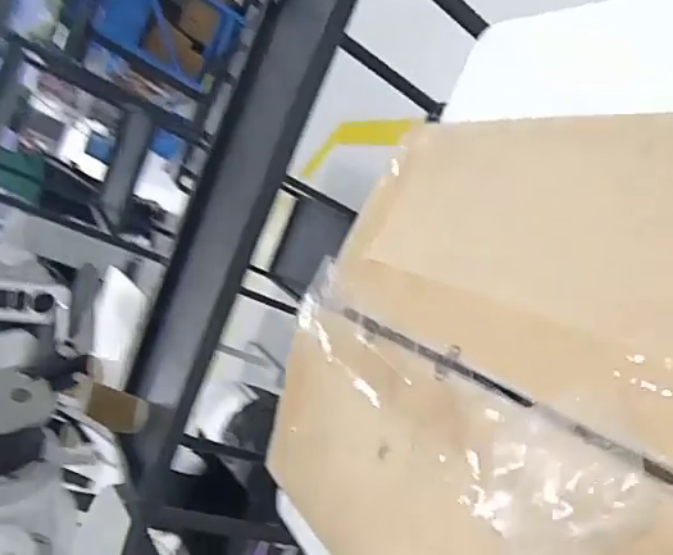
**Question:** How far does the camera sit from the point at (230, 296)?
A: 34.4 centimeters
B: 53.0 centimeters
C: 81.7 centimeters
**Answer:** C

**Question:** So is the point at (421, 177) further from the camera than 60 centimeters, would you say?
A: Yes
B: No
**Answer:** B

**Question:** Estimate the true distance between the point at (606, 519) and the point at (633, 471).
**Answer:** 1.8 centimeters

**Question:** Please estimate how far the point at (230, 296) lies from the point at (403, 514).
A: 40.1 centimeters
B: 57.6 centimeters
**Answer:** B

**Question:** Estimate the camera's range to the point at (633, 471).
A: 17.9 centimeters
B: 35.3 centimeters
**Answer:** A

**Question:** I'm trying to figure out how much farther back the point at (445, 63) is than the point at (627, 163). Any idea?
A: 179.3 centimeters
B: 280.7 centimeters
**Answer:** A

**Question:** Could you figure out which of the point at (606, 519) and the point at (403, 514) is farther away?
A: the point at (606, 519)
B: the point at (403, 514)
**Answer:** B

